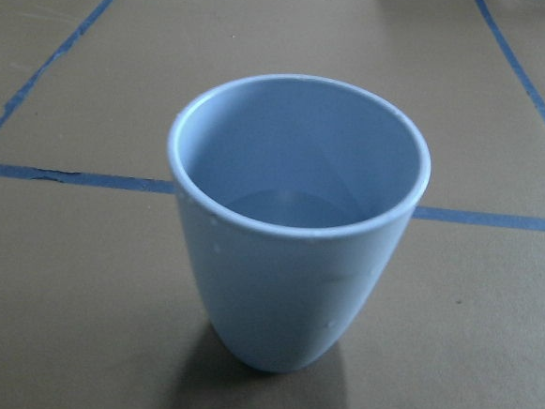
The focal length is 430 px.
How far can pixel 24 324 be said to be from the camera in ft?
0.652

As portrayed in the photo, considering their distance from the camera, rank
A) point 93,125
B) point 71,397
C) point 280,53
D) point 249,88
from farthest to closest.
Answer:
1. point 280,53
2. point 93,125
3. point 71,397
4. point 249,88

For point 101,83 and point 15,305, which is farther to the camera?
point 101,83

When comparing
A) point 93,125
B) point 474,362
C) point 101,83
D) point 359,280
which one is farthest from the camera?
point 101,83

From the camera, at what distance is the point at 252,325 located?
14.7 cm

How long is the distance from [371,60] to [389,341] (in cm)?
27.1

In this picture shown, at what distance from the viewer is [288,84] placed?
15.7cm

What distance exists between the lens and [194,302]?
211mm

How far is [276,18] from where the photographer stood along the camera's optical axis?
43.6cm

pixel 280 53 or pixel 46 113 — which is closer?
pixel 46 113

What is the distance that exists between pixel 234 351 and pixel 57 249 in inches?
4.44

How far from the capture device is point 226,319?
15.4 cm

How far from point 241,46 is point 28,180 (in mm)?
218

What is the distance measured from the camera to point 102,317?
7.99 inches

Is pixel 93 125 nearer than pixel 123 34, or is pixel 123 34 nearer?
pixel 93 125

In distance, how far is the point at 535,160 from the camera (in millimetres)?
304

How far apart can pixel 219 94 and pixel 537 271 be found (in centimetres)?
20.1

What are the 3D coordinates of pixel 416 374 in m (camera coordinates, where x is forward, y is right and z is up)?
(0.194, 0.064, -0.076)

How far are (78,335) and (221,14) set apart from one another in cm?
34.7

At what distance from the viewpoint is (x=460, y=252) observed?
24.3 cm

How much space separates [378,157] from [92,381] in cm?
14.8

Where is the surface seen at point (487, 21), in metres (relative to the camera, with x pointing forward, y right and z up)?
(0.465, 0.234, 0.200)

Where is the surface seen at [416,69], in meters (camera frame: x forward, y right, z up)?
(0.382, 0.128, 0.120)
